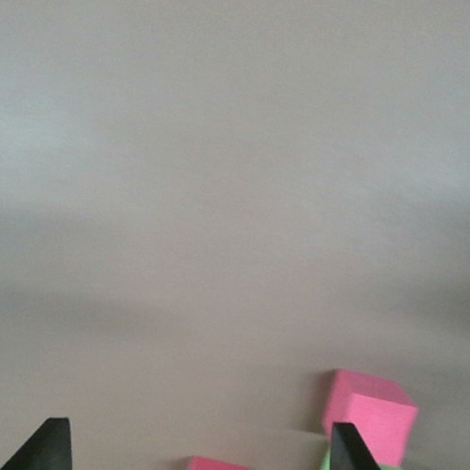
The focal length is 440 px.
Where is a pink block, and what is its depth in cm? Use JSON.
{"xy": [374, 403], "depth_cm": 38.5}
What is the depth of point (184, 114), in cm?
40.5
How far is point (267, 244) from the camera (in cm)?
42.3
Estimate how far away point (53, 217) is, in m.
0.421
